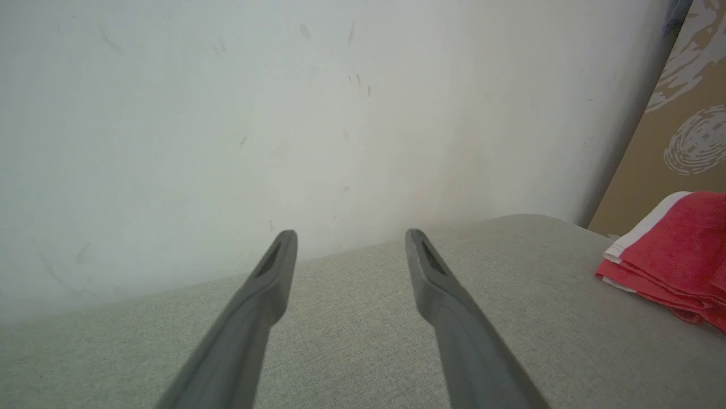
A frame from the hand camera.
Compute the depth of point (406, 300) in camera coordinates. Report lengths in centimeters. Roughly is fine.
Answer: 28 centimeters
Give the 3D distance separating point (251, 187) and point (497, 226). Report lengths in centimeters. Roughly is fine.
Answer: 39 centimeters
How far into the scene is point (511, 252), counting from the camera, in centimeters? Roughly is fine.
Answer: 38 centimeters
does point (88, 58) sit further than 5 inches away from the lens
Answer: yes
